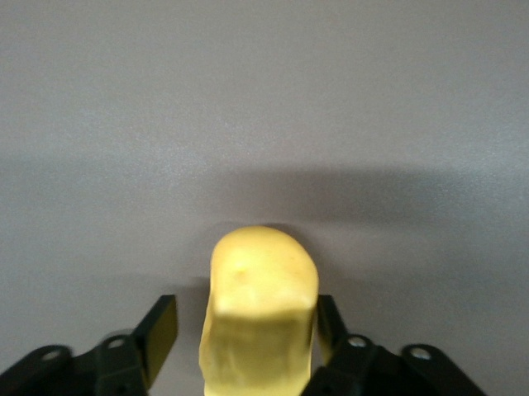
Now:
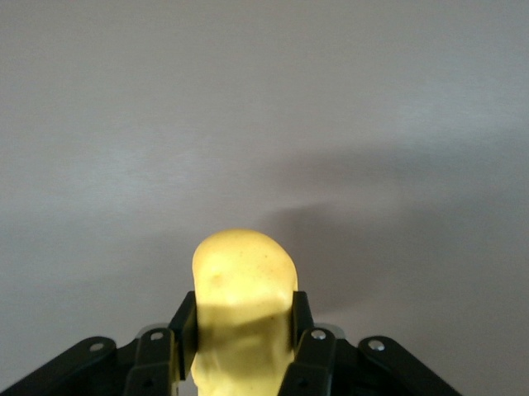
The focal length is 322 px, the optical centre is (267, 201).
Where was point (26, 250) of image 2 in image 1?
[134, 224]
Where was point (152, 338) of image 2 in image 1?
on the gripper
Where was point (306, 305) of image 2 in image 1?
on the gripper
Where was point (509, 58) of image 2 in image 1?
out of view
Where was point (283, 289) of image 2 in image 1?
moved
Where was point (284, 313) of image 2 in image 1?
moved
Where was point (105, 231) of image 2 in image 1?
[264, 223]
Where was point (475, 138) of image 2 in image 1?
out of view
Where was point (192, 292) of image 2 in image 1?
on the gripper
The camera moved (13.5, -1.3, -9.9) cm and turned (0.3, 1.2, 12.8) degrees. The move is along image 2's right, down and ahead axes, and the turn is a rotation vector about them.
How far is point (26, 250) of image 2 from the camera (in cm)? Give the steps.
Match in image 1: (134, 224)
Lens distortion: small
Corrected for the turn = (134, 224) rotated by (-0.3, -1.2, -12.8) degrees = (135, 256)
Disparity in x = 135 - 26 = 109 px
Pixels from centre = 135 - 267 = -132 px
Depth = (focal length × move right - pixels from centre × move ahead) / disparity = (322 × 13.5 - (-132) × (-9.9)) / 109 = (4347 - 1306.8) / 109 = 3040.2 / 109 = 27.9 cm
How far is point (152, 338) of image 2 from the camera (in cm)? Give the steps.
Match in image 1: it moves with the camera, so can't triangulate
Estimated depth ≈ 11.4 cm
